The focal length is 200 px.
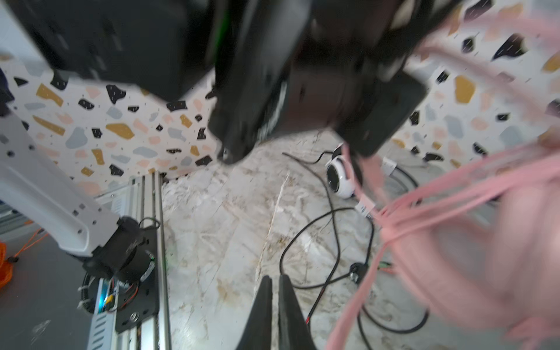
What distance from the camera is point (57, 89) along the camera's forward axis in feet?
1.460

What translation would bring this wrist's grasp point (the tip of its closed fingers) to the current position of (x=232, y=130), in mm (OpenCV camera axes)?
(-21, -71, 6)

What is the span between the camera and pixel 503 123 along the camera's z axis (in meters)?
0.413

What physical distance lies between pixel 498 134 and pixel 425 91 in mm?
480

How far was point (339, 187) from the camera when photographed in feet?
1.498

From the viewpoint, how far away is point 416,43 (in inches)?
4.31

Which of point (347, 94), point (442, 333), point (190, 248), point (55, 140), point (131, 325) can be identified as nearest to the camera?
point (347, 94)

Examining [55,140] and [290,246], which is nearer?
[290,246]

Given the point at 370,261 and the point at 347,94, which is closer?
the point at 347,94

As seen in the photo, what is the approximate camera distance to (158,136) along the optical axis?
595mm

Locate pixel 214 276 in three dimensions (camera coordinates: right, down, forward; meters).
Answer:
(-0.124, 0.197, 0.399)

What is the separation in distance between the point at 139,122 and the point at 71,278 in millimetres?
376

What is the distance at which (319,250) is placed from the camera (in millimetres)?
414

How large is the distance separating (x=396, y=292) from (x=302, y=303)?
168 mm

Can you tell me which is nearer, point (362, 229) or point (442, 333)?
point (442, 333)

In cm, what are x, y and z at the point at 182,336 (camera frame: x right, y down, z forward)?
(-16.0, 26.3, 33.7)

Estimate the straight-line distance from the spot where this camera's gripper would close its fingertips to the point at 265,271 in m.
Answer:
0.333

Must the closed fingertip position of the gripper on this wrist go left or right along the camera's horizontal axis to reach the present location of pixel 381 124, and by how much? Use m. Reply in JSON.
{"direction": "right", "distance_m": 0.084}

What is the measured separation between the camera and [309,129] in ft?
0.356

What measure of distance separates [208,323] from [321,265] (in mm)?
229

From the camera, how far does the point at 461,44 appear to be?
0.429 metres

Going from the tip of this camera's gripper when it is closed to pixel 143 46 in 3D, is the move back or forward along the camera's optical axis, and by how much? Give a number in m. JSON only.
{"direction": "back", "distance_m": 0.025}

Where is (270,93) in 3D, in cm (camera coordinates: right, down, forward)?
(-0.2, -3.2, 8.4)

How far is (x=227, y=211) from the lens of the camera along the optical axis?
50.9cm

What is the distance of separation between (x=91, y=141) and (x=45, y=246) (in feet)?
0.868

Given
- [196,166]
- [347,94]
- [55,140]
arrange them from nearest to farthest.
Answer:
[347,94] < [55,140] < [196,166]

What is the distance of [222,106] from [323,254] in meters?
0.385
